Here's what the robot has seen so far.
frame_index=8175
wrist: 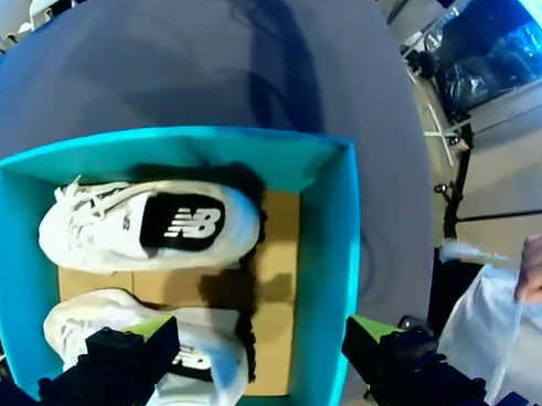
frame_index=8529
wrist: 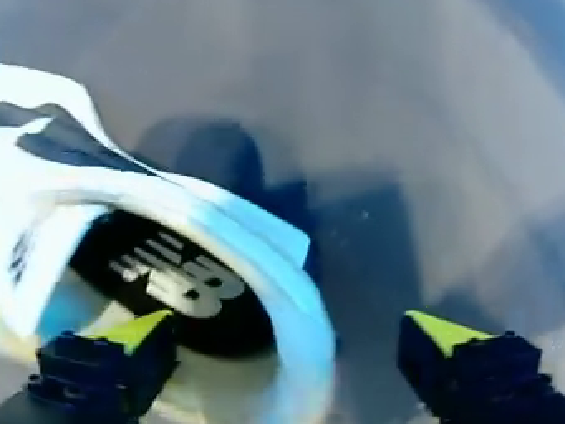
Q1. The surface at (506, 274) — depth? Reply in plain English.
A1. Depth: 8.5 inches.

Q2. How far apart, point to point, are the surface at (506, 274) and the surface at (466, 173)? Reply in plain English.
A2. Close to 3.3 inches.

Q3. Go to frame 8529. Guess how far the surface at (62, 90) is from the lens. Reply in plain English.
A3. It's roughly 6.7 inches from the lens.

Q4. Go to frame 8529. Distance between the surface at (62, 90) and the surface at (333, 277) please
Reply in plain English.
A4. Roughly 7.7 inches in a straight line.

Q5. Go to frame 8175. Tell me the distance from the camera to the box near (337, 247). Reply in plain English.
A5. Roughly 6.7 inches.

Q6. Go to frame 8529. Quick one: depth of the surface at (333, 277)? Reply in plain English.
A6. 7.9 inches or so.

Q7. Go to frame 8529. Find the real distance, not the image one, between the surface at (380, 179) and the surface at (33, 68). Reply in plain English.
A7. Best guess: 9.0 inches.

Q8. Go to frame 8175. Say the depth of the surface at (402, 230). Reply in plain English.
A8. About 12.2 inches from the camera.

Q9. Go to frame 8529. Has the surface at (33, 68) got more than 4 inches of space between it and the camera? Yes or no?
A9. yes

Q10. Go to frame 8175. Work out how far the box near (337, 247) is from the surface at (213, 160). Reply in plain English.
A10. Estimated: 4.9 inches.

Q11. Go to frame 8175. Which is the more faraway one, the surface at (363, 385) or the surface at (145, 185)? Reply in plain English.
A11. The more distant is the surface at (363, 385).

